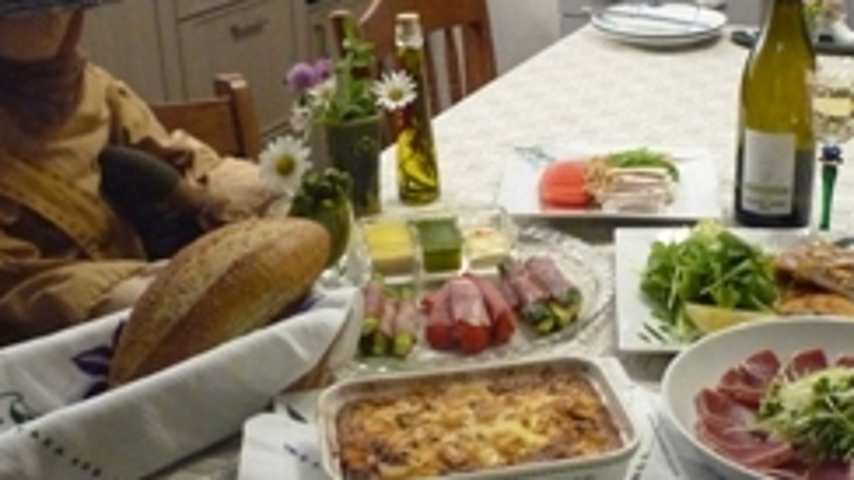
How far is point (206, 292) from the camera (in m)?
0.905
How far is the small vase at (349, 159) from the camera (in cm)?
126.7
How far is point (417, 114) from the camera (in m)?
1.298
